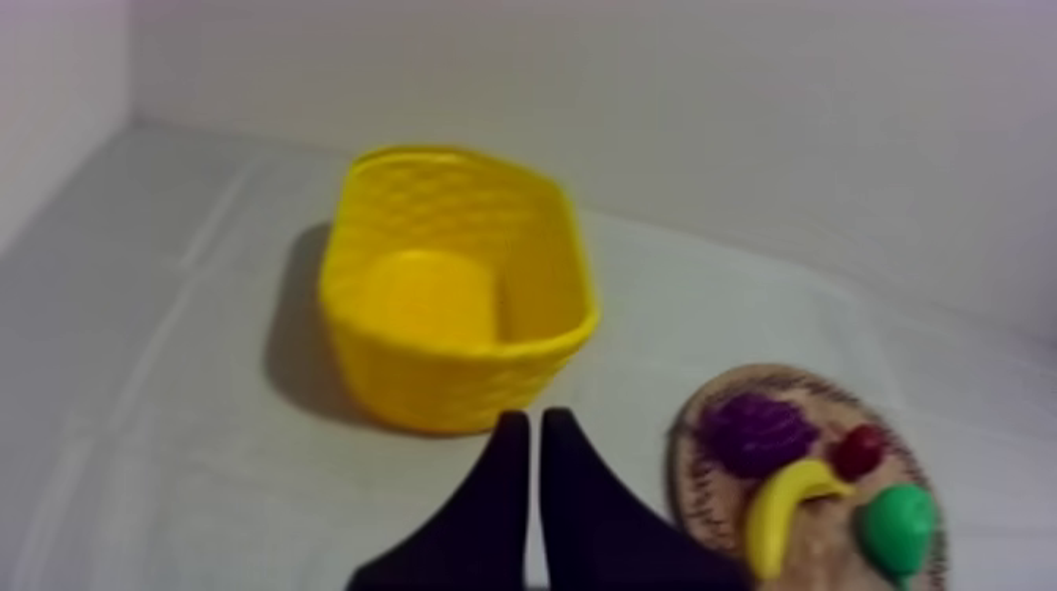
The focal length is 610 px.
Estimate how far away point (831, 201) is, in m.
0.733
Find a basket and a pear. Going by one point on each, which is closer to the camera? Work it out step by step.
Basket: at (455, 291), depth ≈ 56.4 cm
Pear: at (897, 525), depth ≈ 43.1 cm
Comparison: 43.1 < 56.4
Closer to the camera: pear
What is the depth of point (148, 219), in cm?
51.8
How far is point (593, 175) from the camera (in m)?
0.709
